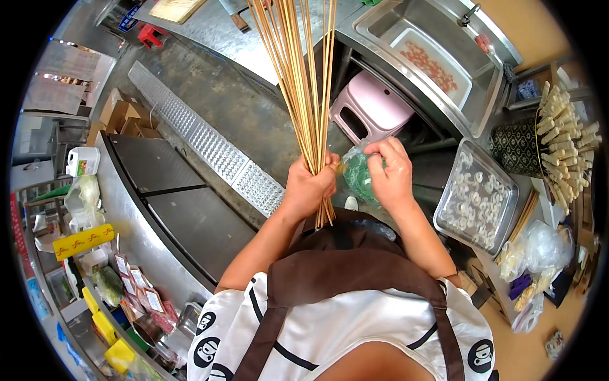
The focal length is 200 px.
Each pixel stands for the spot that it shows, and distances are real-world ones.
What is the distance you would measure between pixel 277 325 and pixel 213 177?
1.40m

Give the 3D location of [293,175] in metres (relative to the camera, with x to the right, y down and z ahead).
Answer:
(-0.023, -0.024, 0.289)

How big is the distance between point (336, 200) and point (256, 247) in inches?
42.35

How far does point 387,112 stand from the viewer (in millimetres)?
768

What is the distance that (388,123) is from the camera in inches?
30.51

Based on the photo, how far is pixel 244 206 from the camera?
1.36 m

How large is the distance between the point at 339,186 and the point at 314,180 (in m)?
1.05

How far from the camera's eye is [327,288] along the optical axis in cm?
20.4

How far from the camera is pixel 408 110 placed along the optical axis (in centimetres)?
76.4

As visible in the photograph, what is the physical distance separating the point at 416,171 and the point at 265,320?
886 millimetres

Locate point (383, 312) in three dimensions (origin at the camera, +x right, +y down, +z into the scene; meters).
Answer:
(0.083, 0.136, 0.178)

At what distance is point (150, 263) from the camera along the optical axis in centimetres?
59.6

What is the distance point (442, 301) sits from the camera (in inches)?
7.32

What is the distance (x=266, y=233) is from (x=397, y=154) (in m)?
0.23

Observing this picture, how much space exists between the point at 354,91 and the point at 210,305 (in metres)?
0.88

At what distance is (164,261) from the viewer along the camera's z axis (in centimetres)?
57.8

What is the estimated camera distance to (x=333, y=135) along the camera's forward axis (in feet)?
4.18

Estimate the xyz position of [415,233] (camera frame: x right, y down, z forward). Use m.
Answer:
(0.173, 0.068, 0.278)
